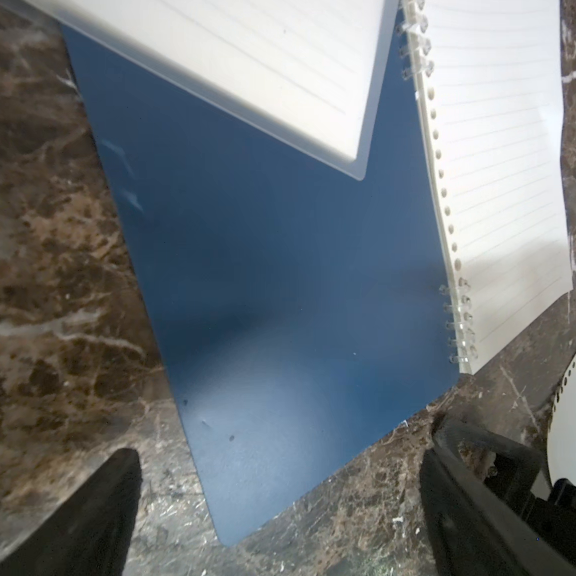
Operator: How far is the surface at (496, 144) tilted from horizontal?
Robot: approx. 0°
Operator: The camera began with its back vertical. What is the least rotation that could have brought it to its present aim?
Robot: approx. 58°
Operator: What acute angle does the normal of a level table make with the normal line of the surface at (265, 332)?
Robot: approx. 1°
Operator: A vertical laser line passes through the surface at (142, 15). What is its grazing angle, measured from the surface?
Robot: approx. 86°
